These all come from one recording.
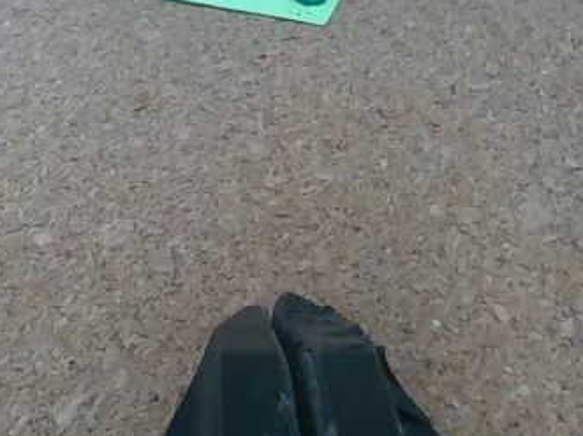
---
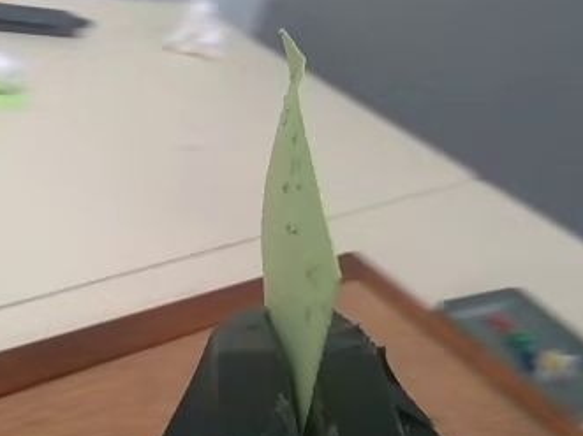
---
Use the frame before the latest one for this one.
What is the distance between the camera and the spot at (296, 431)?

About 6.7 cm from the camera.

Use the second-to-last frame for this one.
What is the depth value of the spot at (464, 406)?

Looks like 9.8 cm.

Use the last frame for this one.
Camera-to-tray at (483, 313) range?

The tray at (483, 313) sits about 41.6 cm away.

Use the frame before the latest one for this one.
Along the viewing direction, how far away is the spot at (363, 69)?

Looks like 15.4 cm.

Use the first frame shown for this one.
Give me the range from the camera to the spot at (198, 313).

10.8 cm from the camera.

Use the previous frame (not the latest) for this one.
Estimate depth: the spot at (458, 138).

I'd say 13.8 cm.

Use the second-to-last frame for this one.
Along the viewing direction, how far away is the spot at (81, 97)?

14.8 cm or so.

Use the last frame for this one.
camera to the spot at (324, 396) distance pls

I'd say 6.8 cm.

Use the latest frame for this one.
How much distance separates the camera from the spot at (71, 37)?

Depth: 58.9 cm.

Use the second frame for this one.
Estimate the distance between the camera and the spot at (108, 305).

Depth: 29.7 cm.

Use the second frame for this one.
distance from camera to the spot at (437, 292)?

42.9 cm.

